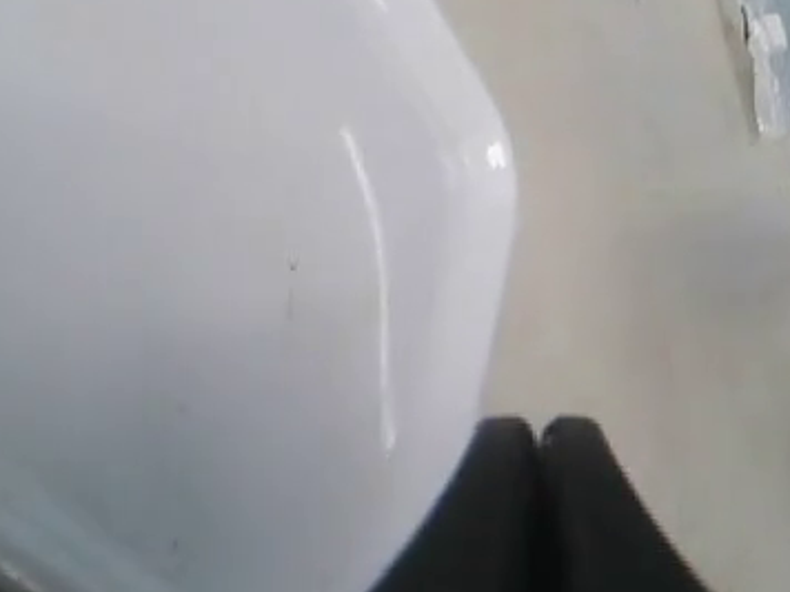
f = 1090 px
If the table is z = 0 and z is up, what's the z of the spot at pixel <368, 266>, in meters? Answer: It's 0.000 metres up.
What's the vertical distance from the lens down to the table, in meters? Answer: It's 0.148 metres up.
